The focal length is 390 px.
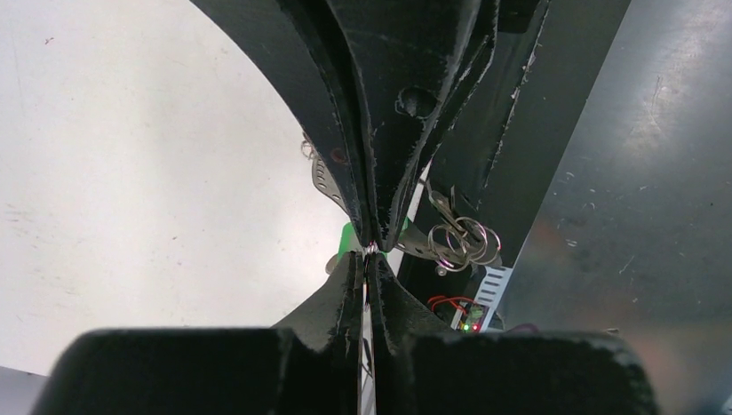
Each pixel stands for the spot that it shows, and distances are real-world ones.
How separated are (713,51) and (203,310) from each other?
0.624 m

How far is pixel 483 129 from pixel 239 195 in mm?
276

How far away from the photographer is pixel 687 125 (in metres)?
0.373

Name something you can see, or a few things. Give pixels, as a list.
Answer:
- keyring [453, 243]
- green-capped key [350, 236]

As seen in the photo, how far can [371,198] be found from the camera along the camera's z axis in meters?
0.111

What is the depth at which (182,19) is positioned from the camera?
374mm

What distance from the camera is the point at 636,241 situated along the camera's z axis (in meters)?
0.422

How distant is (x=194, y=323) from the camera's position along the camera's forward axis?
20.44 inches

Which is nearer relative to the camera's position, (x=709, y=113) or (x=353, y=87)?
(x=353, y=87)

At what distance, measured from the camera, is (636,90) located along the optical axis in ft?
1.197

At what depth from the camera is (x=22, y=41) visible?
0.394m

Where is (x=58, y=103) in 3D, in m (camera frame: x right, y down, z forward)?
(-0.331, -0.112, 0.416)

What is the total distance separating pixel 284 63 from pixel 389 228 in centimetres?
6.7

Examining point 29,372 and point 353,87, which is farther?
point 29,372

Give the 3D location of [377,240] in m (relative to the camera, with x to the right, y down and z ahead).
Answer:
(0.004, 0.011, 0.130)

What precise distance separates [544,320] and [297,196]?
33.7 cm

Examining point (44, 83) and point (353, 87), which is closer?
point (353, 87)

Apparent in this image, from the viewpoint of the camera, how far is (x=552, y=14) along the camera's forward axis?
0.347 metres
